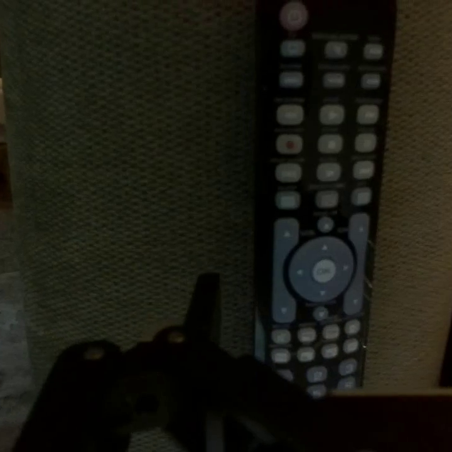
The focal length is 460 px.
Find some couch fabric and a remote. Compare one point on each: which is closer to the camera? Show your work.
Couch fabric: at (132, 188), depth ~ 18.7 cm
Remote: at (321, 188), depth ~ 16.4 cm
Comparison: 16.4 < 18.7
Answer: remote
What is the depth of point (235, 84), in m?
0.174
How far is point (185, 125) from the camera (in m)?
0.178
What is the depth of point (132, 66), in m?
0.173
